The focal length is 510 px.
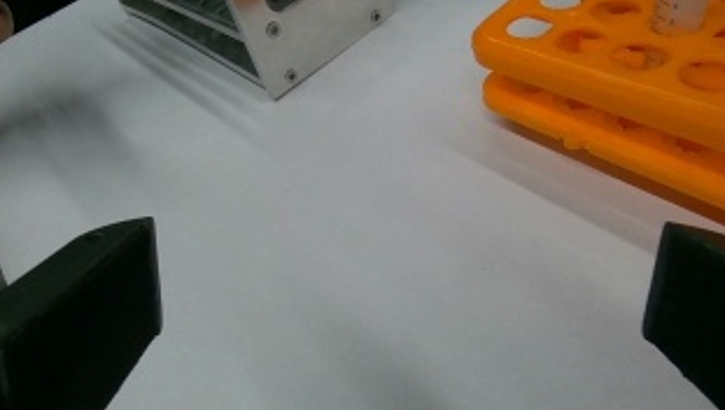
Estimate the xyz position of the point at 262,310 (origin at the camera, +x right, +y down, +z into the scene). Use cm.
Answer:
(-4.1, 4.3, 20.5)

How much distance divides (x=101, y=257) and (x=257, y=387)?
0.409ft

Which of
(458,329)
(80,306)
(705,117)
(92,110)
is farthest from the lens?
(92,110)

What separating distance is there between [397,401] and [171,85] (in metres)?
0.269

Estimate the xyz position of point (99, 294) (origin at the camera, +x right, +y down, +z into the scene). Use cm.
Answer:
(-3.8, 1.3, 7.2)

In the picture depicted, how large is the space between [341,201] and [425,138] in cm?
5.2

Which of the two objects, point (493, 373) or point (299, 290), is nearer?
point (493, 373)

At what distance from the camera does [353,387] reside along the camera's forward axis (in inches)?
6.88

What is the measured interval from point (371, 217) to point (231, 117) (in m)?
0.126

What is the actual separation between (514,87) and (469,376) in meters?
0.118

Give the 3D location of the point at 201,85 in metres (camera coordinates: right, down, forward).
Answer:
(-0.107, -0.080, 0.332)

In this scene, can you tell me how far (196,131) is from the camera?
0.298 meters

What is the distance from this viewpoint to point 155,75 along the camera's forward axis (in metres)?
0.356

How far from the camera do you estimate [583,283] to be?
178 mm

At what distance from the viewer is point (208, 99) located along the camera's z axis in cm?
31.9

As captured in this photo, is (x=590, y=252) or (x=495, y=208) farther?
(x=495, y=208)

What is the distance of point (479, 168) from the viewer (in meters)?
0.224

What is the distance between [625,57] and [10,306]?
193 mm

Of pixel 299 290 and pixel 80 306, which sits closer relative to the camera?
pixel 80 306

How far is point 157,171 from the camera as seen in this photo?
283 mm

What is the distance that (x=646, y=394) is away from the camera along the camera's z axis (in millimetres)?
151

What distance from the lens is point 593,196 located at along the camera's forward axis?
0.658 feet

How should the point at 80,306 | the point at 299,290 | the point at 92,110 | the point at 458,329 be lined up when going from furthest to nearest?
the point at 92,110 > the point at 299,290 > the point at 458,329 > the point at 80,306
